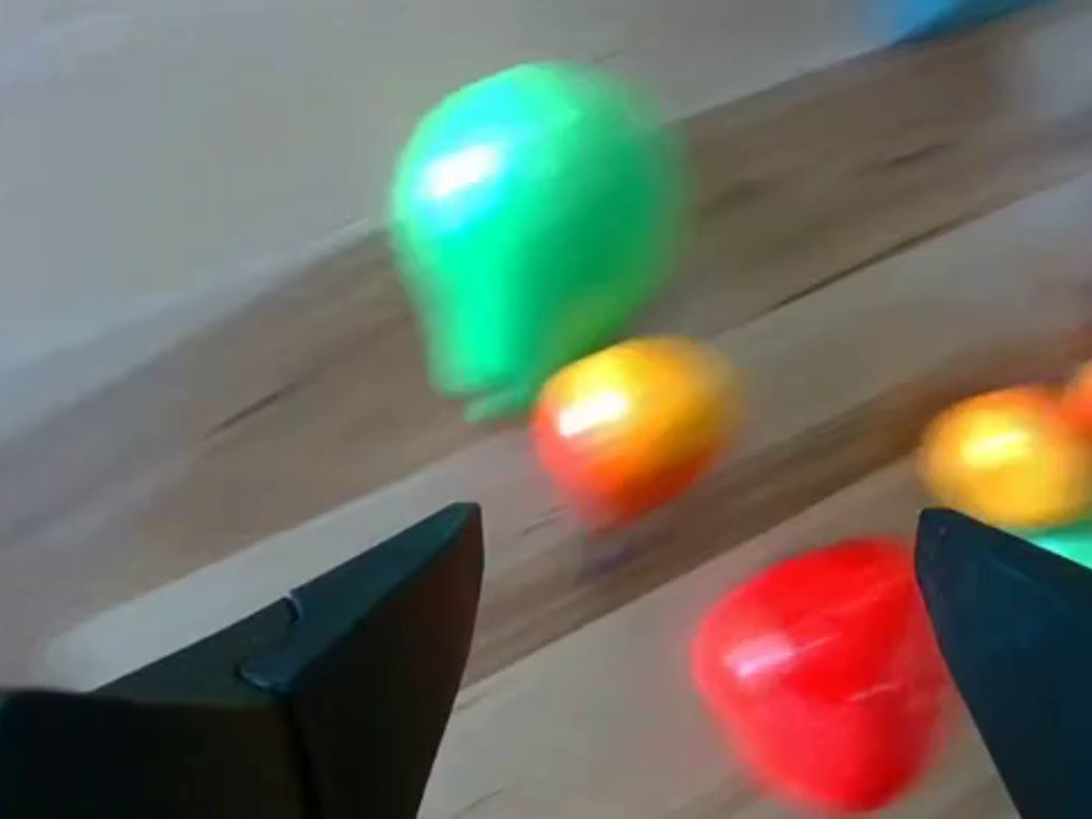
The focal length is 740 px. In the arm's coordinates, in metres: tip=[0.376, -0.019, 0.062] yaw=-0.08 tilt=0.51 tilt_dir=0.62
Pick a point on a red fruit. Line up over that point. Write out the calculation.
Red fruit: at (817, 672)
Where the gripper would land: (619, 514)
Error right in the picture ~ 0.039 m
Error up in the picture ~ -0.034 m
Picture right, in the arm's axes = (cos(yaw), sin(yaw)) = (cos(-0.08), sin(-0.08)) = (0.997, -0.080)
Picture up, in the arm's axes = (-sin(yaw), cos(yaw)) = (0.080, 0.997)
Move = error right * picture right + error up * picture up = 0.039 * (0.997, -0.080) + (-0.034) * (0.080, 0.997) = (0.036, -0.037) m
Target = tip + move = (0.376, -0.019) + (0.036, -0.037) = (0.412, -0.056) m
Distance to move = sqrt(0.036**2 + (-0.037)**2) = 0.052 m
Lined up to begin with (within 0.02 m)? 0.052 >= 0.02, so no
